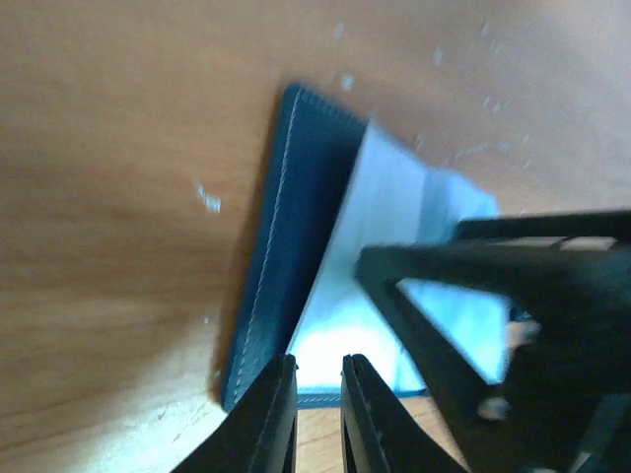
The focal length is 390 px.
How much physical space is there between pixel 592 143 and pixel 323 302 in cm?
34.7

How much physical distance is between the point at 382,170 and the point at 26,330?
123 mm

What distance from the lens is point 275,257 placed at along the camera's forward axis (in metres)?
0.125

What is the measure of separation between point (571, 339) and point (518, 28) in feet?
0.788

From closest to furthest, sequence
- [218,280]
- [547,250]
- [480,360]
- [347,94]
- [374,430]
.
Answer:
[374,430], [547,250], [218,280], [347,94], [480,360]

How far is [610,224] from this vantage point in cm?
13.9

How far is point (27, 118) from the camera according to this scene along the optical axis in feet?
0.271

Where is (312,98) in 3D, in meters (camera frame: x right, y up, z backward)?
(0.000, 0.048, -0.133)

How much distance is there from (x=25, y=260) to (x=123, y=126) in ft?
0.125

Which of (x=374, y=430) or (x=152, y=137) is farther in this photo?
(x=152, y=137)

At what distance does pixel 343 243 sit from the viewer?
0.142m

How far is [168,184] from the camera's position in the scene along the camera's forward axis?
0.337 ft

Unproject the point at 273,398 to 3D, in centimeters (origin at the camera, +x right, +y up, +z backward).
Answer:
(-0.7, -3.0, -7.1)

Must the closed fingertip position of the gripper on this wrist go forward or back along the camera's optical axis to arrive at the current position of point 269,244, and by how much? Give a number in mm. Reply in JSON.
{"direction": "forward", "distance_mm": 28}

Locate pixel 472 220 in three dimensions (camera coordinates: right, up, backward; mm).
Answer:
(75, 8, -180)

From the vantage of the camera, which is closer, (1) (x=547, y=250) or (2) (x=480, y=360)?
(1) (x=547, y=250)

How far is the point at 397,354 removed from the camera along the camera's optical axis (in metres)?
0.165

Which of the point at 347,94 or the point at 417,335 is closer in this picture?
the point at 417,335

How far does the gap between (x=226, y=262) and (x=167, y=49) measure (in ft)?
0.197

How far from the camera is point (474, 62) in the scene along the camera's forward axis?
208 mm

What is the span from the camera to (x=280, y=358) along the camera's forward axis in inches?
3.51

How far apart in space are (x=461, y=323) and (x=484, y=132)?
0.108 m

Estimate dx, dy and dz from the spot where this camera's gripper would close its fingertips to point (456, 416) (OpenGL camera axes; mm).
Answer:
(37, -13, -7)

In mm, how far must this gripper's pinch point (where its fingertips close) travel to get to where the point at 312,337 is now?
39

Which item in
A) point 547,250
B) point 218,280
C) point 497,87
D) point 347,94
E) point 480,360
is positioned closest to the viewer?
point 547,250

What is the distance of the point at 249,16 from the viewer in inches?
4.64

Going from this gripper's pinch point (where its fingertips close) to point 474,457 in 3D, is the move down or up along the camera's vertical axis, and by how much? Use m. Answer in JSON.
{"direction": "down", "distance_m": 0.021}
